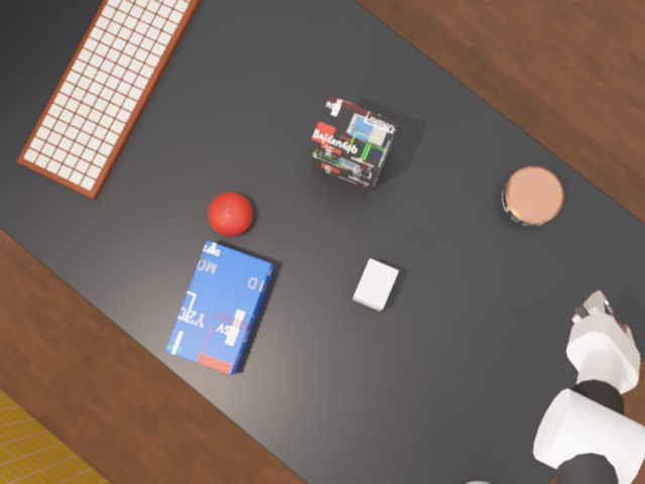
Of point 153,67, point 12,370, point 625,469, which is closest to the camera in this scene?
point 625,469

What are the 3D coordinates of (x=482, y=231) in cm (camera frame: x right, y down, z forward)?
(23.8, -1.6, 130.8)

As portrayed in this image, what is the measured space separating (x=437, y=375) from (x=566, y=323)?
0.20 m

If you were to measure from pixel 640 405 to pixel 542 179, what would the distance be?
2.881 ft

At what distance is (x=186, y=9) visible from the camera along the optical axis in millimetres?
1336

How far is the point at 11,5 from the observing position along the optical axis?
135.2 centimetres

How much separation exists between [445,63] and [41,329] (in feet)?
3.60

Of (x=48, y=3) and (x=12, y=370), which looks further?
(x=12, y=370)

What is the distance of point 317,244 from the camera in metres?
1.30

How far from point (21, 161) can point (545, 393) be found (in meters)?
0.84

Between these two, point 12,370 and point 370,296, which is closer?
point 370,296

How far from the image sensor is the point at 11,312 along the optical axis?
77.18 inches

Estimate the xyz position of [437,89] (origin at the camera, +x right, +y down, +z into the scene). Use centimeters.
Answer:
(17.5, -23.2, 133.5)

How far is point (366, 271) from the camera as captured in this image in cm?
123.8

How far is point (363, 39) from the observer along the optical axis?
4.412 ft

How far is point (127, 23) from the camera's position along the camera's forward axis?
4.366ft

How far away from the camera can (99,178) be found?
1304 millimetres
